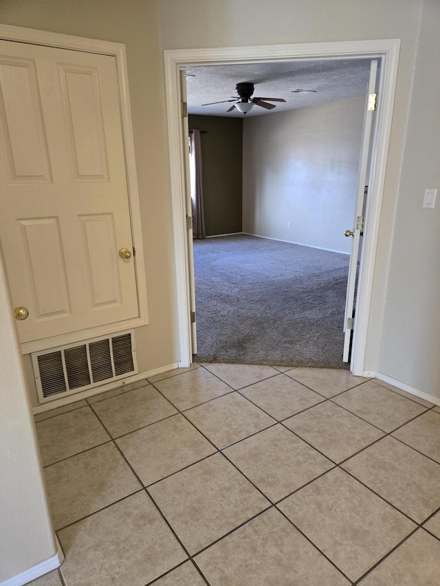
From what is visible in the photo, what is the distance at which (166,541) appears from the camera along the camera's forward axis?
4.83ft

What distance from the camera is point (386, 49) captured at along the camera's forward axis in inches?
81.6

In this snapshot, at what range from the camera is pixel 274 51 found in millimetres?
2145

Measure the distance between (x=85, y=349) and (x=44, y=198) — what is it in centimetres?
93

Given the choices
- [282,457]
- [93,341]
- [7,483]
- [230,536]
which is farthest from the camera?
[93,341]

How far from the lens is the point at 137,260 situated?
2422 mm

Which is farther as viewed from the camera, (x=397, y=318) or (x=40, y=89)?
(x=397, y=318)

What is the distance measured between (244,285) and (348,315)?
2208 millimetres

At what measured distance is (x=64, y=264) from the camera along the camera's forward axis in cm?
216

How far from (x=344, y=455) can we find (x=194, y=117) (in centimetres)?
732

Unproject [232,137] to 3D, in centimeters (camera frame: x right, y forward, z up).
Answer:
(28, 818, 340)

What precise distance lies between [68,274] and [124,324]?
49 cm

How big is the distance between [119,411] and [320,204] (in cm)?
569

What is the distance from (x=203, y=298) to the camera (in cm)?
427

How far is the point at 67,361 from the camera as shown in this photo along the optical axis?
232 centimetres

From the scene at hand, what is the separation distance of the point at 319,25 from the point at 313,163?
492cm

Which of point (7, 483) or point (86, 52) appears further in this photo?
point (86, 52)

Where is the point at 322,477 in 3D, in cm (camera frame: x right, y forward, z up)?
(48, 176, -87)

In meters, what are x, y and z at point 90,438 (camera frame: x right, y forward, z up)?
(-0.71, 2.06, -0.80)

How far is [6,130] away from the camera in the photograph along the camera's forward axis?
6.10ft

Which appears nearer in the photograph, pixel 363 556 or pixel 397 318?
pixel 363 556

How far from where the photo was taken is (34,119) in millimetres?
1915

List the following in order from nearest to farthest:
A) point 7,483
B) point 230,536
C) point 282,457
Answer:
point 7,483 → point 230,536 → point 282,457
